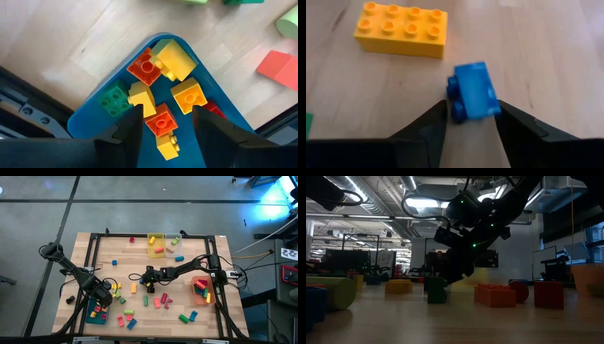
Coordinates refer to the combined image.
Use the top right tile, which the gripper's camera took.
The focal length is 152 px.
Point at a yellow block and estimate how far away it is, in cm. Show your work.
Location: (401, 28)
Edge pixels: (357, 25), (446, 35)
Apparent size = sqrt((446 - 357)^2 + (35 - 25)^2) = 90 px
Real size ≈ 6.0 cm
Depth = focal length * real size / apparent size = 152 * 6.0 / 90 = 10.1 cm
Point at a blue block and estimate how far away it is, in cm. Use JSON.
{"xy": [474, 95], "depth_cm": 8.6}
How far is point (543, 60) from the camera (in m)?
0.133
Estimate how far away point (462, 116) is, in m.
0.087
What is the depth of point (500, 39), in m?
0.137
